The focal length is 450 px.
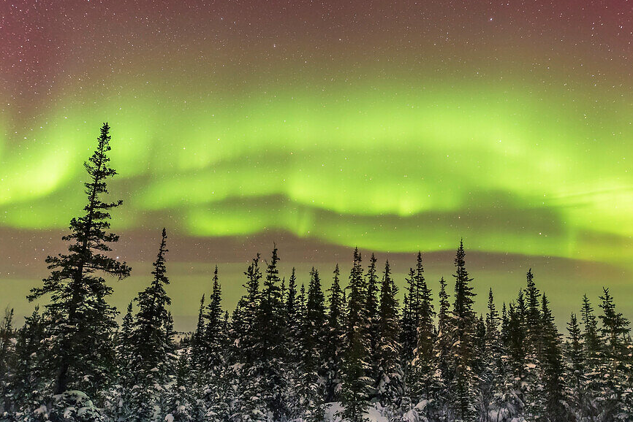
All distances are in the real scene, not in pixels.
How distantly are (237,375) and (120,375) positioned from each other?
9466 mm

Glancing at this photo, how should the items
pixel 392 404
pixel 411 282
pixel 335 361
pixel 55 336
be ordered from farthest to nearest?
1. pixel 411 282
2. pixel 335 361
3. pixel 392 404
4. pixel 55 336

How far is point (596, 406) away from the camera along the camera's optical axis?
1167 inches

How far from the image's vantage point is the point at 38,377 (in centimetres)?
2399

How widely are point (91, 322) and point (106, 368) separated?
320cm

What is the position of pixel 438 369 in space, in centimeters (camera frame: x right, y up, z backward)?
(1005, -1319, -3637)

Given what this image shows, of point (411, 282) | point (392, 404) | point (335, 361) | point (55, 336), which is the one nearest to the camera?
point (55, 336)

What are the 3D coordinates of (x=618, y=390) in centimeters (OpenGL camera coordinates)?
(2147, -1288, -3090)

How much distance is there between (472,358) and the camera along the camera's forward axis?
3909cm

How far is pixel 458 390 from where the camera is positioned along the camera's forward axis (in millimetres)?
34453

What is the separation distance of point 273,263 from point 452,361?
19129 millimetres

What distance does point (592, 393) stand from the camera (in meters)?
34.7

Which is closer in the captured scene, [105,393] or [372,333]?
[105,393]

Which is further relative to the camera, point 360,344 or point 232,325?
point 232,325

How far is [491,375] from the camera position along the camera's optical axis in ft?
169

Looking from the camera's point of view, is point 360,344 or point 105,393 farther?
point 360,344

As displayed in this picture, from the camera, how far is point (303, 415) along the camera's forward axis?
1433 inches

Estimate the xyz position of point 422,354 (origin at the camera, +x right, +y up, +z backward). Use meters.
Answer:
(9.52, -13.02, -39.74)

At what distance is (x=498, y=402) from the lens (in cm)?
4162

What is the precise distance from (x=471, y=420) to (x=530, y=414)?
20.7ft

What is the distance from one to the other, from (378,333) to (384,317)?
2262 millimetres

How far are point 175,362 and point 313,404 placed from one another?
15313 mm

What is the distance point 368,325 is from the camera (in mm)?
44950
